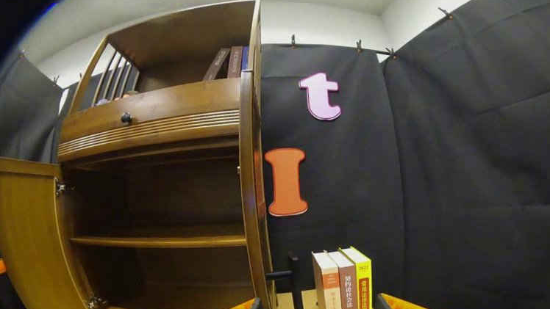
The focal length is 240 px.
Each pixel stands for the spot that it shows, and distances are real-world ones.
The distance of pixel x=428, y=221 from pixel x=207, y=260 is about 38 in.
The distance of pixel x=158, y=144 from pixel x=343, y=90 is about 39 in.
The distance of pixel x=187, y=241 from pixel x=247, y=194 is about 16 in.
Between pixel x=187, y=241 and pixel x=247, y=194, the greater distance from the camera belongs to pixel x=187, y=241.
